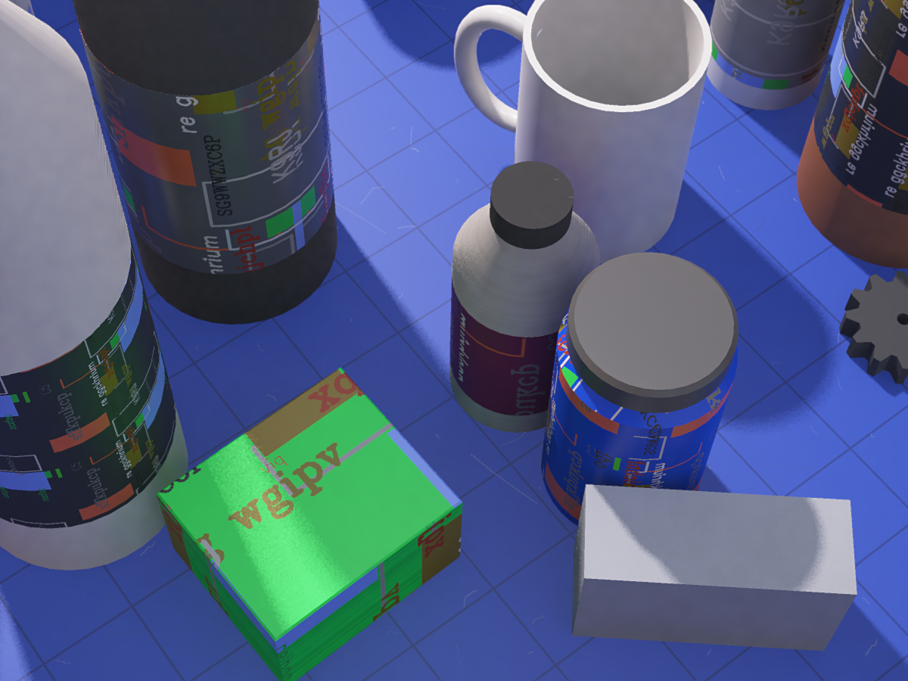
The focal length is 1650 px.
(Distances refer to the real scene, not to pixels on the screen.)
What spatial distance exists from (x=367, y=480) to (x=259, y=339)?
0.118 metres

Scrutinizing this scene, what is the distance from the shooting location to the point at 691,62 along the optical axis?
688 mm

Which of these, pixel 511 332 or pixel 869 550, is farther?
pixel 869 550

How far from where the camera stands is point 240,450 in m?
0.626

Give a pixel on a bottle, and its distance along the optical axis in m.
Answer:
(515, 295), 0.609 m

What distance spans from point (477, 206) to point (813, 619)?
24.6cm

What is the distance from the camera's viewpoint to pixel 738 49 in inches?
29.73

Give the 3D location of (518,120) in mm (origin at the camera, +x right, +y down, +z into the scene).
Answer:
(27, -93, 701)

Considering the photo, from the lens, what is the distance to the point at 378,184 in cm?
75.6

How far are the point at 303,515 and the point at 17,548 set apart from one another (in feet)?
0.400

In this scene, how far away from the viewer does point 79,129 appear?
47.4cm

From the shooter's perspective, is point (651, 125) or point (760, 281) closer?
point (651, 125)

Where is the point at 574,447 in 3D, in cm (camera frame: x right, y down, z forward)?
(4.5, 4.0, 61.5)

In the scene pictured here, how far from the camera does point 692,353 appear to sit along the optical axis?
571mm

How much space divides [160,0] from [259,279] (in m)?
0.172

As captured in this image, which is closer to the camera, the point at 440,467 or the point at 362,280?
the point at 440,467

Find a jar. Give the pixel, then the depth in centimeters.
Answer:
(638, 379), 56.6 centimeters

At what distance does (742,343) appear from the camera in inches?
28.15

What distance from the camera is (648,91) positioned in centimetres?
73.4
